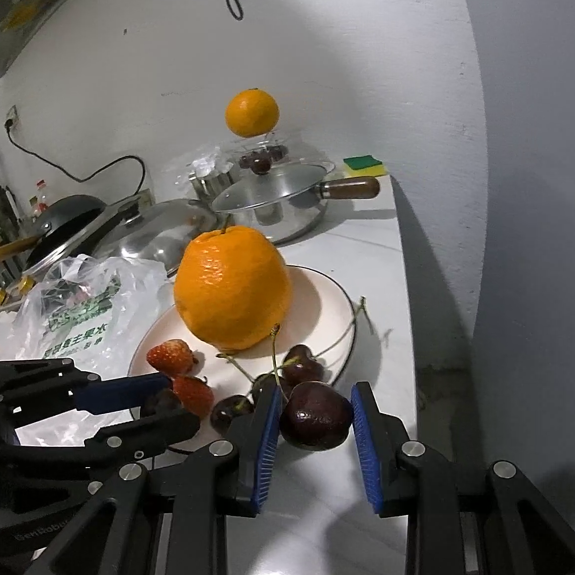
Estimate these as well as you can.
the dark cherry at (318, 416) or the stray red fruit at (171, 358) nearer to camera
the dark cherry
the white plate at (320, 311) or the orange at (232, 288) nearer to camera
the orange
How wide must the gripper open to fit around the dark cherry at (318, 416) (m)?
0.026 meters
